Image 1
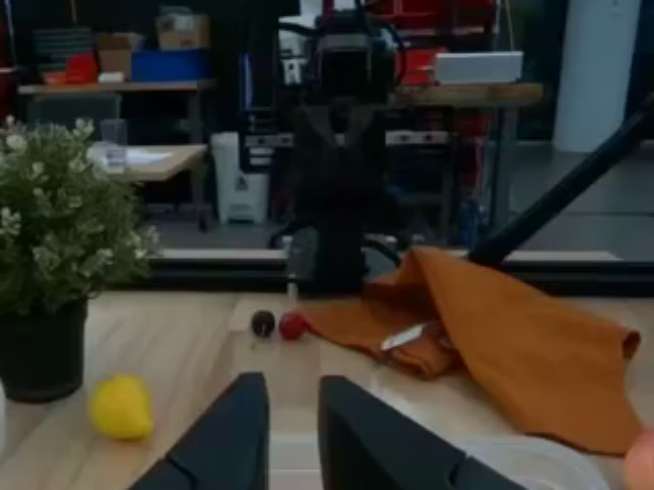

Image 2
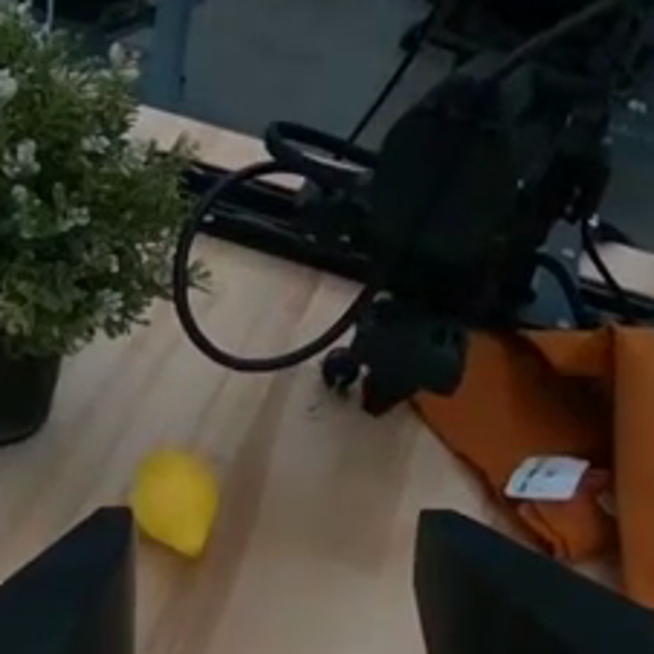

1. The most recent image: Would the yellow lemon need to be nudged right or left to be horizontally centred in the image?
right
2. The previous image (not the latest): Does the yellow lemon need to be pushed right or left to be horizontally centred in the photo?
right
